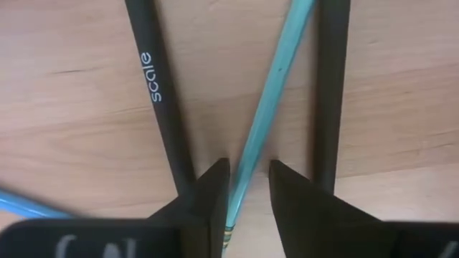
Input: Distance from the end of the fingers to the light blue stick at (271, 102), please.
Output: 0.034 m.
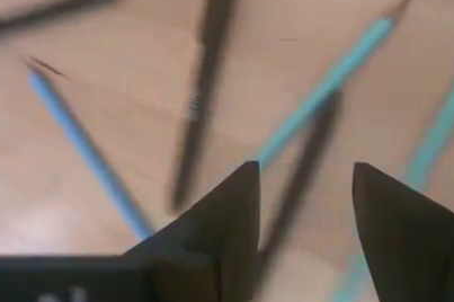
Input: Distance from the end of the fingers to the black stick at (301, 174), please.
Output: 0.081 m.
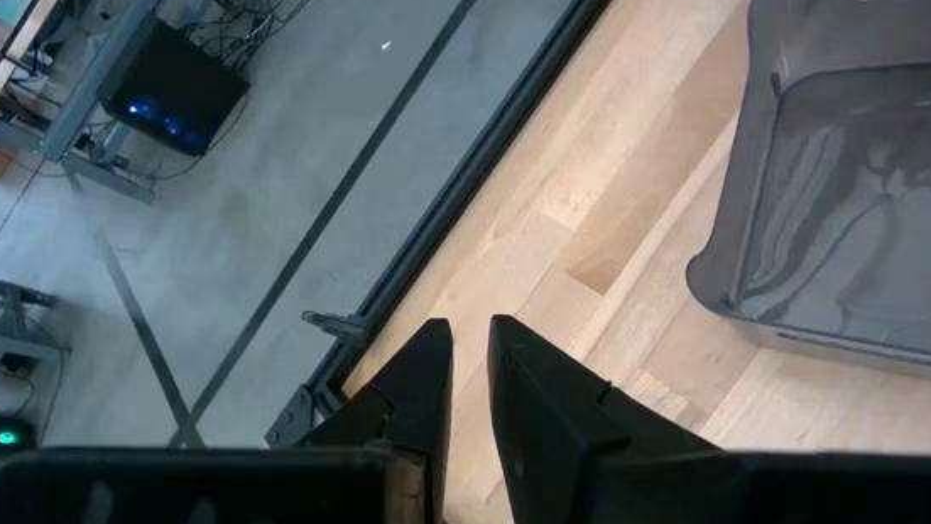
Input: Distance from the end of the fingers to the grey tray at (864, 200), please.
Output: 0.314 m.
